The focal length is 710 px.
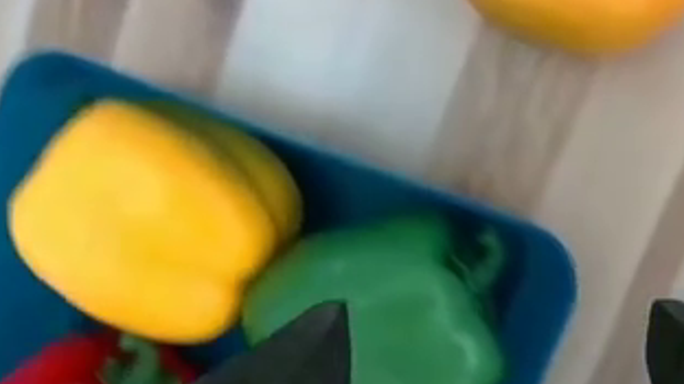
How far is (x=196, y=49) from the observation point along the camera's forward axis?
11.38 inches

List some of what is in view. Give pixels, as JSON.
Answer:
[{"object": "blue tray", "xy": [516, 306]}]

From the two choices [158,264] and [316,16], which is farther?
[316,16]

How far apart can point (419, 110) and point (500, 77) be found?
33mm

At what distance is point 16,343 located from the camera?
0.280 m

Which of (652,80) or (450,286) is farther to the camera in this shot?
(652,80)

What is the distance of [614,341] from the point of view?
269 millimetres

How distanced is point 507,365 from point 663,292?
3.38 inches

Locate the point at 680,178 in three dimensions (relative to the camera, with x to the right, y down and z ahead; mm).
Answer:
(129, -5, 256)

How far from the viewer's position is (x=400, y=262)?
0.217 meters

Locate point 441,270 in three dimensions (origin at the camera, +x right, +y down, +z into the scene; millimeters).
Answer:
(31, 24, 215)

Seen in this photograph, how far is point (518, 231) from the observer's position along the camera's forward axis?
228 mm

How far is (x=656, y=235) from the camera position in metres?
0.260

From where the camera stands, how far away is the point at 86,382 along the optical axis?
0.256 metres

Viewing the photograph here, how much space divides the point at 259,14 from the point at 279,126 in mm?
43

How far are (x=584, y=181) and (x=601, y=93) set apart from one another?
0.111 ft

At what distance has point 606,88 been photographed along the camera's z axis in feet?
0.845

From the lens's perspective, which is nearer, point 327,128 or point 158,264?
point 158,264
